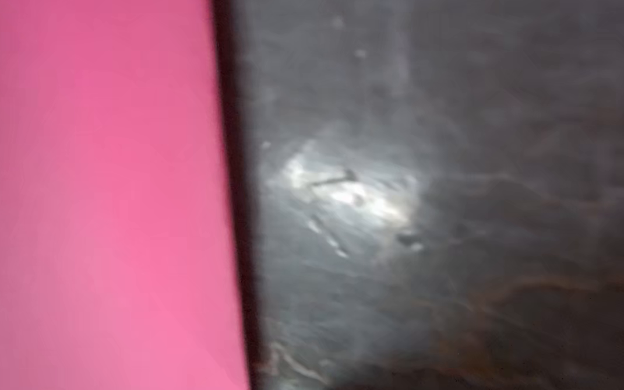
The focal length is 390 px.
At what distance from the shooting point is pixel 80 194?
10.0 cm

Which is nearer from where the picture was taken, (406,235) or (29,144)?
(406,235)

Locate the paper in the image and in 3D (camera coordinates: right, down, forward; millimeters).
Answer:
[48, 136], at (-62, -13, 96)

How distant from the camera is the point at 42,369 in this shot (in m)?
0.145

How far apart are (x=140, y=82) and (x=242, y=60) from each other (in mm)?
23

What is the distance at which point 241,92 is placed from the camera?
75 millimetres

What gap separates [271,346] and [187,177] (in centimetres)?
4.4

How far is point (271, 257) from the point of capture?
8.6cm

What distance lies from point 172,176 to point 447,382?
2.74 inches

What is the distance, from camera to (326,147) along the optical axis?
0.071 m

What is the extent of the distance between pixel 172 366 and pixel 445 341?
81mm

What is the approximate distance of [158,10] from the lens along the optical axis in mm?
74

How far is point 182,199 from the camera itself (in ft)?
0.289

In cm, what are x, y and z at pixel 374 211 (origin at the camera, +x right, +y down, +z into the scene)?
(1.2, 0.3, 7.1)

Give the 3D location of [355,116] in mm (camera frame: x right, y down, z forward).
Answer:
(7, -12, 66)

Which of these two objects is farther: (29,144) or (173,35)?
(29,144)

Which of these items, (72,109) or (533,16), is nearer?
(533,16)

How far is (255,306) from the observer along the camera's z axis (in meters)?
0.094
